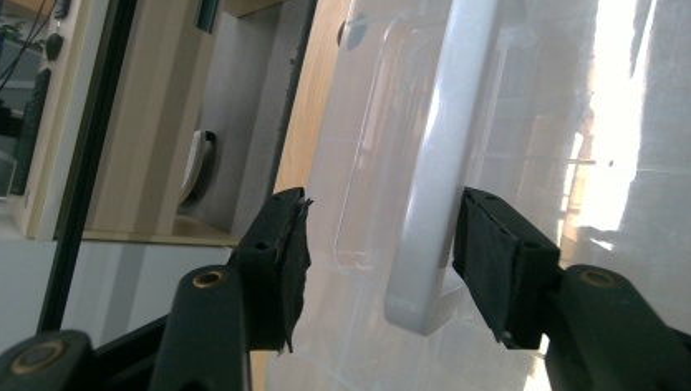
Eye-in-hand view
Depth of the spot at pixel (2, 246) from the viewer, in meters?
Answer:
0.999 m
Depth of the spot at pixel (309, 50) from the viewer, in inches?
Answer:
20.1 in
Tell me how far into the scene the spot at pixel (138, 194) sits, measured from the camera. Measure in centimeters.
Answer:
124.8 cm
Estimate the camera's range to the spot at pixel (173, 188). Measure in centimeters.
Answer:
132.7 cm
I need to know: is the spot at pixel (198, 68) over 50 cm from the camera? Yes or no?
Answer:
yes
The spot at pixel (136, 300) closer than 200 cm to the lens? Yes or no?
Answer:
yes
